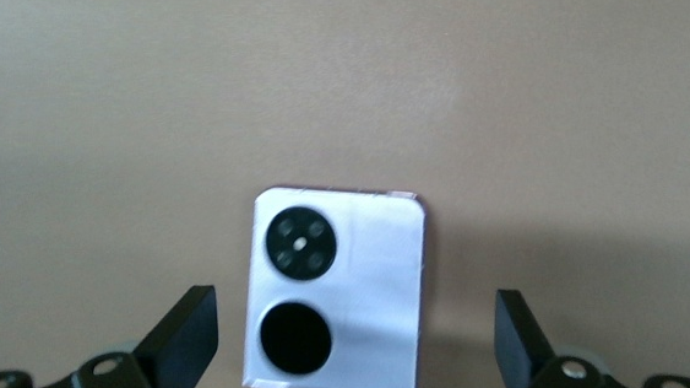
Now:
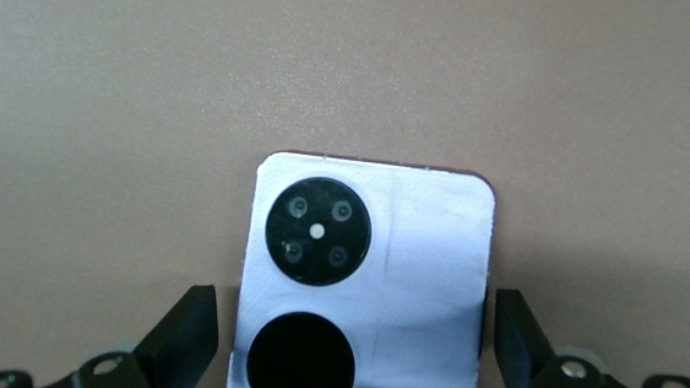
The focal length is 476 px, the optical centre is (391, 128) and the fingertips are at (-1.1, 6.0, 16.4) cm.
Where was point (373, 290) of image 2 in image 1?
[341, 283]
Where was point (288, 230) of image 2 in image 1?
[280, 244]
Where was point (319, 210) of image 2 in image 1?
[301, 229]
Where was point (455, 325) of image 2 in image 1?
[402, 305]
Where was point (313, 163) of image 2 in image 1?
[294, 195]
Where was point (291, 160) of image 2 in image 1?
[279, 193]
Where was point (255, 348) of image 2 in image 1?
[263, 325]
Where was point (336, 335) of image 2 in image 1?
[317, 317]
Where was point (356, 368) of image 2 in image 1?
[332, 339]
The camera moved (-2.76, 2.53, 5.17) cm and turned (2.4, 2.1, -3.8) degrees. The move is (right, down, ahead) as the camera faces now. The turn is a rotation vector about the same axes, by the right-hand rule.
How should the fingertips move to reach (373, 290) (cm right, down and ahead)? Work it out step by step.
In image 1: (341, 283)
Lens distortion: small
With the camera's turn undone = (341, 283) rotated by (-2.4, -2.1, 3.8) degrees = (311, 302)
Parallax in x = 311 − 373 = -62 px
Pixels from centre = 311 − 391 = -80 px
Depth = (focal length × move right − pixels from centre × move ahead) / parallax = (476 × (-2.76) − (-80) × 5.17) / (-62) = (-1313.76 − (-413.6)) / (-62) = -900.16 / (-62) = 14.5 cm
Right of the camera = (x − centre x) × depth / focal length = (373 − 391) × 14.5 / 476 = -0.5 cm
Down from the camera = (y − centre y) × depth / focal length = (290 − 128) × 14.5 / 476 = 4.9 cm
Offset = (right, down, depth) − fingertips = (-0.5, 4.9, 14.5) − (-1.1, 6.0, 16.4) = (0.6, -1.1, -1.9) cm
Between the fingers? maybe
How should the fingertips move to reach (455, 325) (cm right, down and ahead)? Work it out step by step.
In image 1: (402, 305)
Lens distortion: small
With the camera's turn undone = (402, 305) rotated by (-2.4, -2.1, 3.8) degrees = (372, 328)
Parallax in x = 372 − 455 = -83 px
Pixels from centre = 372 − 391 = -19 px
Depth = (focal length × move right − pixels from centre × move ahead) / parallax = (476 × (-2.76) − (-19) × 5.17) / (-83) = (-1313.76 − (-98.23)) / (-83) = -1215.53 / (-83) = 14.6 cm
Right of the camera = (x − centre x) × depth / focal length = (455 − 391) × 14.6 / 476 = 2.0 cm
Down from the camera = (y − centre y) × depth / focal length = (325 − 128) × 14.6 / 476 = 6.0 cm
Offset = (right, down, depth) − fingertips = (2.0, 6.0, 14.6) − (-1.1, 6.0, 16.4) = (3.1, 0.0, -1.8) cm
Between the fingers? maybe
